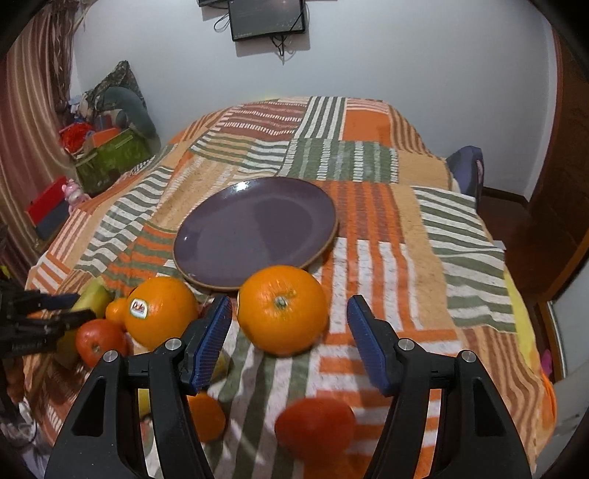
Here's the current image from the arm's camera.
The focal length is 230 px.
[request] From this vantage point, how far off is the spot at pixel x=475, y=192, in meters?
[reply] 0.949 m
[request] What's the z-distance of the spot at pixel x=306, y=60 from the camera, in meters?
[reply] 0.935 m
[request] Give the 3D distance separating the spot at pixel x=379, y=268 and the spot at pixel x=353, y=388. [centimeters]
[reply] 11.1 cm
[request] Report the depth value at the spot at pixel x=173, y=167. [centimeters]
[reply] 43.7 cm
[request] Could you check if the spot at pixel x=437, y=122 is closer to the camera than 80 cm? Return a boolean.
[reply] false
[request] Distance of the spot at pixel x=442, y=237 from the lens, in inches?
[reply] 9.0 in
